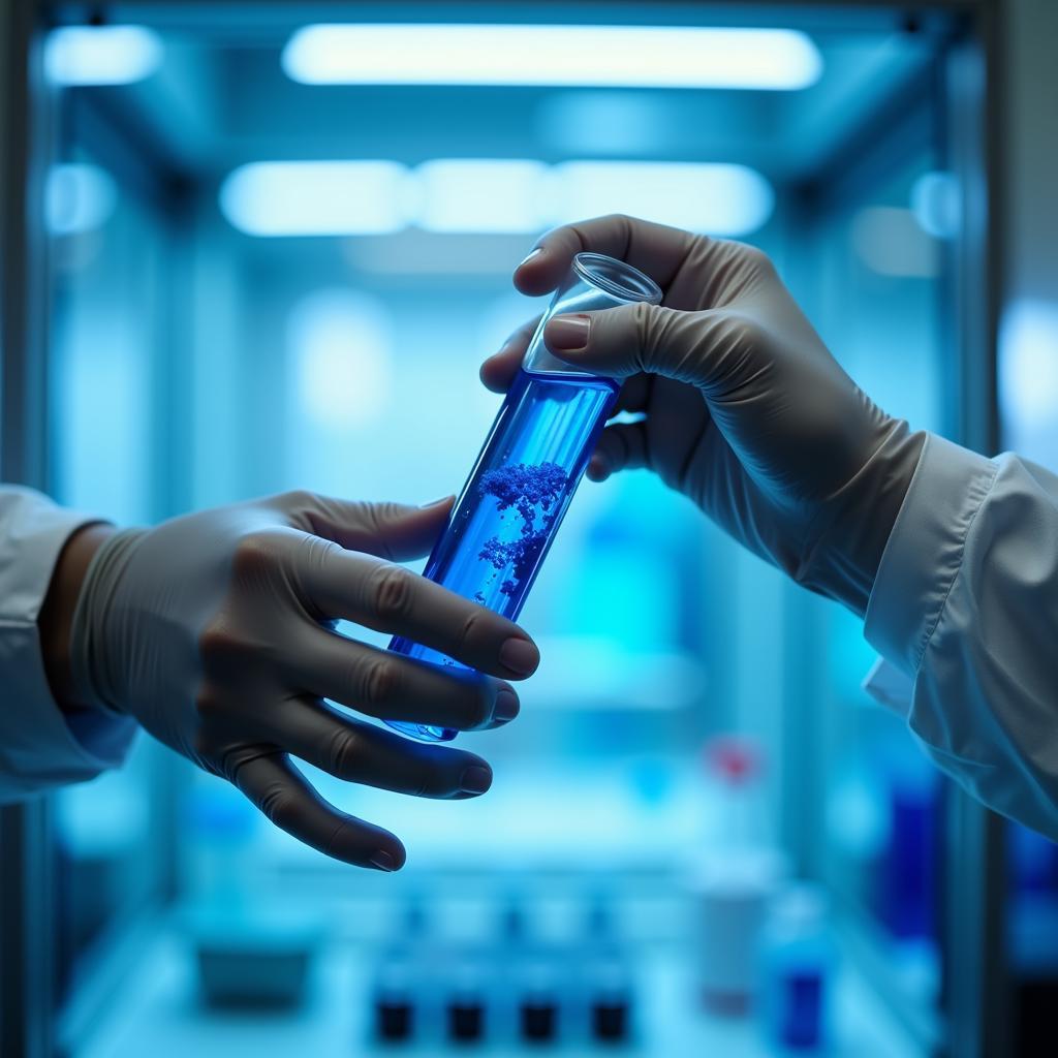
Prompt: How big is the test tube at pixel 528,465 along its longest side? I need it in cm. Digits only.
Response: 19.6

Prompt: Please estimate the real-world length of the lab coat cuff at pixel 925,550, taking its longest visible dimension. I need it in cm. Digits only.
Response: 8.6

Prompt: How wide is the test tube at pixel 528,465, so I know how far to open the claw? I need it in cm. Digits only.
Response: 3.7

